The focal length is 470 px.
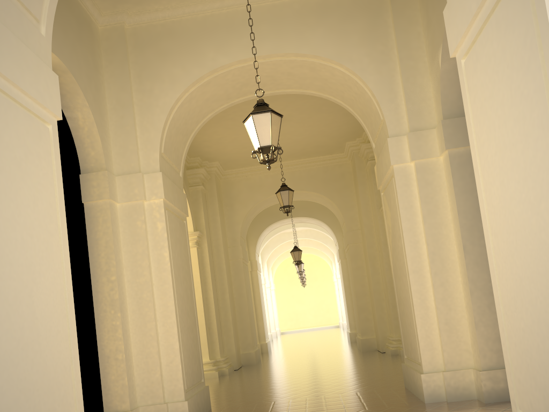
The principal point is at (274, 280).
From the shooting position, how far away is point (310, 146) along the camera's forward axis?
14.6m

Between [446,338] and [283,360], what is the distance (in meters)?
9.35

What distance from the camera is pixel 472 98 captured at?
3.82 metres

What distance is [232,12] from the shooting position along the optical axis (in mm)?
7497

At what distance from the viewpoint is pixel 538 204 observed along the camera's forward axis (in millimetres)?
2990

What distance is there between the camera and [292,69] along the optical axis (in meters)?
7.88

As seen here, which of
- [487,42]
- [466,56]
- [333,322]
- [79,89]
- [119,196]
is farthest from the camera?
[333,322]

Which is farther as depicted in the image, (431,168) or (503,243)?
(431,168)

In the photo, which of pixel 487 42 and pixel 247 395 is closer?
pixel 487 42

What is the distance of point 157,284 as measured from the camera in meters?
7.31

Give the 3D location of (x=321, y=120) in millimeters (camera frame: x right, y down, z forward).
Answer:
(1286, -4332, 12721)

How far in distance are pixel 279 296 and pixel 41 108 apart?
38.5 meters

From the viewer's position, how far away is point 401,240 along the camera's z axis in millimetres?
7257

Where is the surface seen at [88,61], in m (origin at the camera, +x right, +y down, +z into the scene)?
(-2.75, -3.23, 6.93)

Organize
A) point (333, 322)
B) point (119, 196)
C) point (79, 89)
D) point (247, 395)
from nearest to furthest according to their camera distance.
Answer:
point (79, 89)
point (119, 196)
point (247, 395)
point (333, 322)

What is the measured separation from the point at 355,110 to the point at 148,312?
503cm

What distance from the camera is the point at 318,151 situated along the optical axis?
15.1 meters

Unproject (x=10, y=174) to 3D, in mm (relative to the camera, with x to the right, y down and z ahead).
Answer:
(-1963, -796, 3498)

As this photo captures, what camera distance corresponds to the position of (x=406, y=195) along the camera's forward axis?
710 centimetres

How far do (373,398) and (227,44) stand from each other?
6149 millimetres

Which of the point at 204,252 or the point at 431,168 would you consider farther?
the point at 204,252

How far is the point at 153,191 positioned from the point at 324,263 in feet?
116

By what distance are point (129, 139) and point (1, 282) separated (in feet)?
15.5
